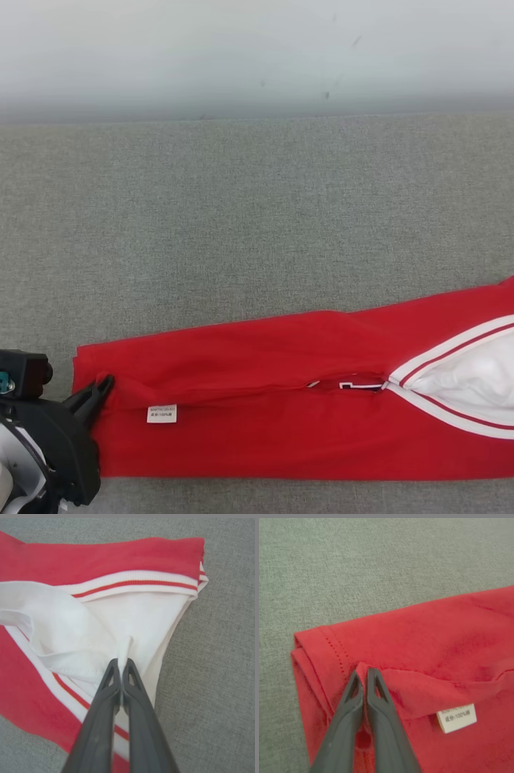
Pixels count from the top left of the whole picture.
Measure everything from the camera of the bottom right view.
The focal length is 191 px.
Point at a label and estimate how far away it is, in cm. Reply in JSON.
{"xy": [456, 717], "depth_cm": 10.6}
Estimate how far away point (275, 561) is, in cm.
13.1
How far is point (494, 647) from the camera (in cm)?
13.6
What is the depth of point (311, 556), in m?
0.14
